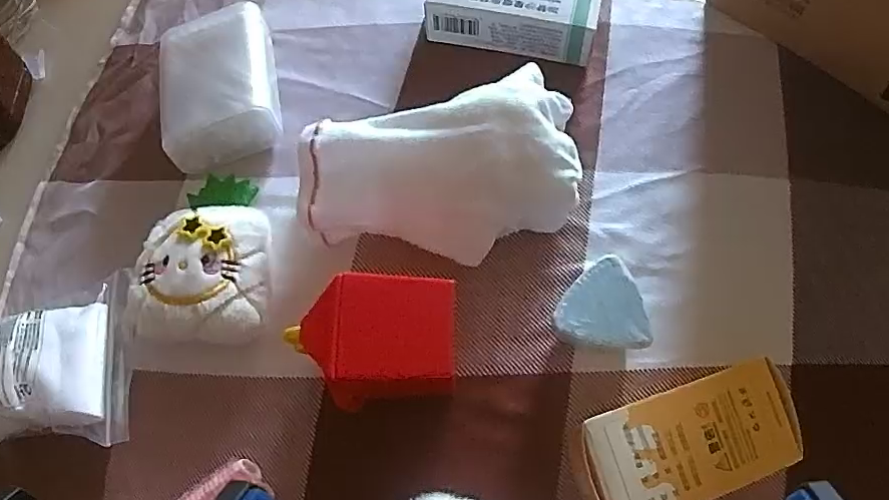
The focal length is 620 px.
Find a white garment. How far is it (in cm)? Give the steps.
Position in the image: (451, 176)
Endpoints: (303, 219), (573, 144)
Apparent size = sqrt((573 - 303)^2 + (219 - 144)^2) = 280 px
Physical size: about 12.5 cm
Distance = focal length * physical size / apparent size = 620 * 12.5 / 280 = 27.7 cm
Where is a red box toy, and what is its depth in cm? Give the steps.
Position in the image: (379, 335)
Endpoints: (369, 274), (369, 399)
Apparent size = 399 - 274 = 125 px
Physical size: about 4.7 cm
Distance = focal length * physical size / apparent size = 620 * 4.7 / 125 = 23.3 cm
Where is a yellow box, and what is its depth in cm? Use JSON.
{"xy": [669, 452], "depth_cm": 21.8}
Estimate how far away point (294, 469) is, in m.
0.25
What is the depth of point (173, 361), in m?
0.26
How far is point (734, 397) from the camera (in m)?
0.23
